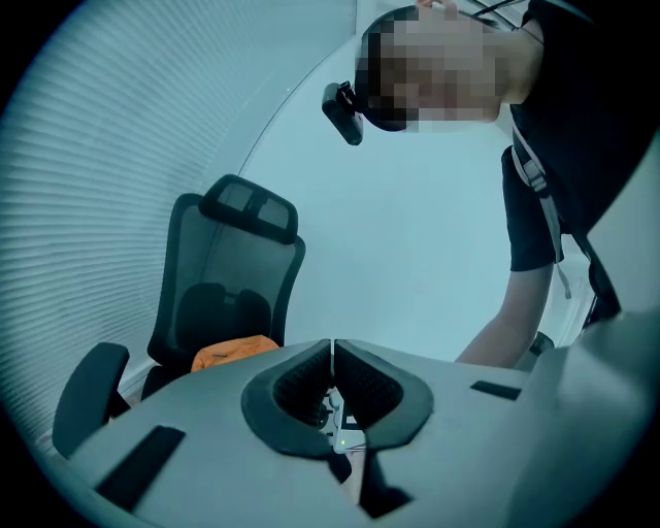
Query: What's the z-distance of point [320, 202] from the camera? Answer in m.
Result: Its depth is about 0.717 metres.
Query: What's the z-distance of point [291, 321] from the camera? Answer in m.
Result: Its depth is about 0.757 metres.
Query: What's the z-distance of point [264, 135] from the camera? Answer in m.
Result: Its depth is about 0.629 metres.
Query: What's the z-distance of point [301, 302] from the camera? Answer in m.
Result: Its depth is about 0.751 metres.
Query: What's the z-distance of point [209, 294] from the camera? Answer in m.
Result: Its depth is about 0.433 metres.
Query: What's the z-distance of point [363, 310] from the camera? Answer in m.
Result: Its depth is about 0.761 metres.
